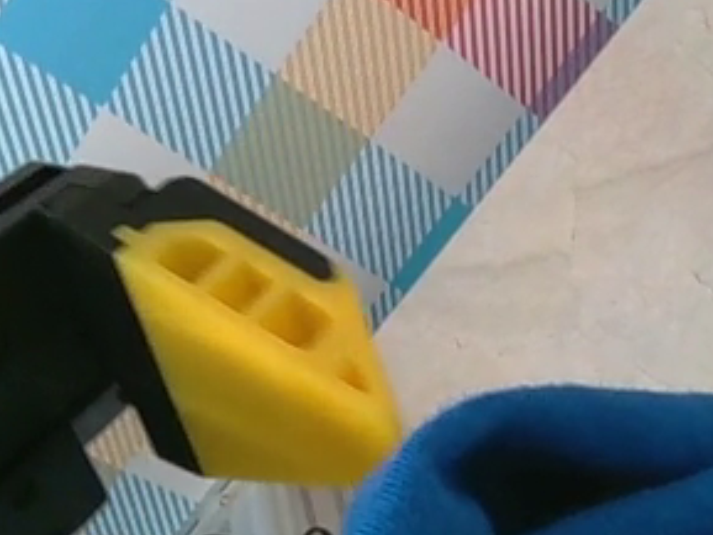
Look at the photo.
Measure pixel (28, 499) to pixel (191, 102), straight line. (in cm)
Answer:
~52.6cm
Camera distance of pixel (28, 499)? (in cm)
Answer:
~18.8cm
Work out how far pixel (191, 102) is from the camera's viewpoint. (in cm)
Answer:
~68.6cm
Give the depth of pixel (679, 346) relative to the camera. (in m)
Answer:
~0.468m
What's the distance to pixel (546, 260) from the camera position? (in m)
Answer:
~0.598m
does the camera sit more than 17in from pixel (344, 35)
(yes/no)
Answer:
yes
